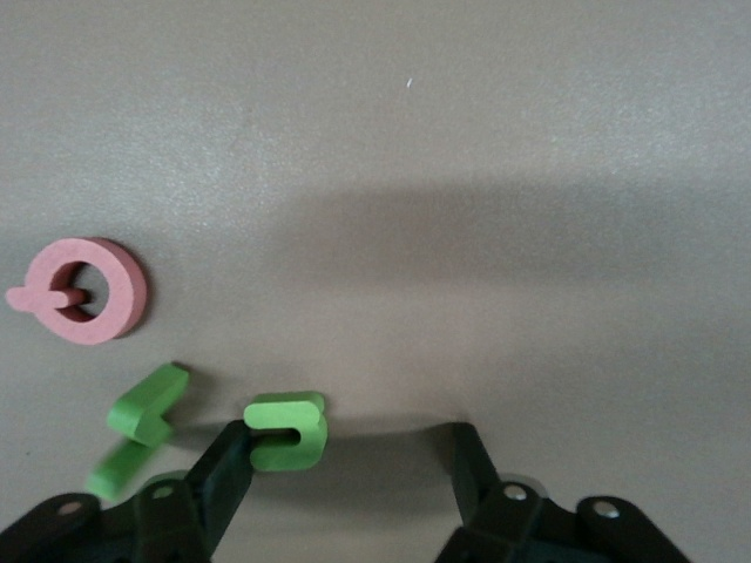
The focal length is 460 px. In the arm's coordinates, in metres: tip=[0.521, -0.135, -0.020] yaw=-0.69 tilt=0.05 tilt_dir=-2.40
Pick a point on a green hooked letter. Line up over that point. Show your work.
Green hooked letter: at (289, 415)
Spot straight below the gripper: (350, 458)
Error right in the image ≈ -0.016 m
Error up in the image ≈ 0.027 m
Image right, in the arm's axes = (cos(yaw), sin(yaw)) = (cos(-0.69), sin(-0.69)) = (0.771, -0.637)
Image up, in the arm's axes = (-sin(yaw), cos(yaw)) = (0.637, 0.771)
Move = error right · image right + error up · image up = -0.016 · (0.771, -0.637) + 0.027 · (0.637, 0.771) = (0.005, 0.031) m
Goal = tip + move = (0.521, -0.135) + (0.005, 0.031) = (0.526, -0.104) m
Distance to move = √(0.005² + 0.031²) = 0.031 m
Lined up to begin with (within 0.02 m)? 0.031 ≥ 0.02, so no
